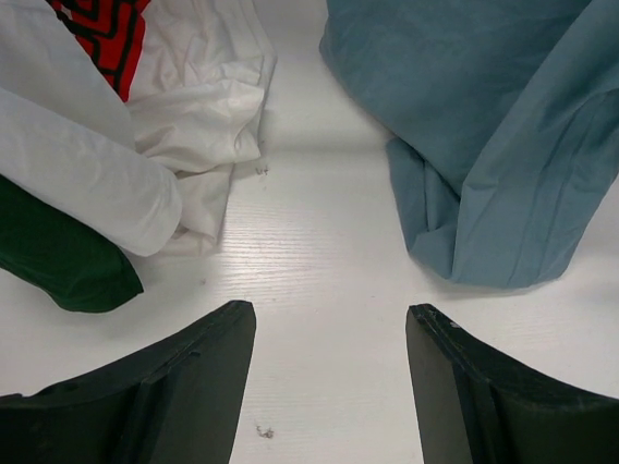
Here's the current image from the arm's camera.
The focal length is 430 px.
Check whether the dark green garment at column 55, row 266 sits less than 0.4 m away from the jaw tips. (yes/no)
Yes
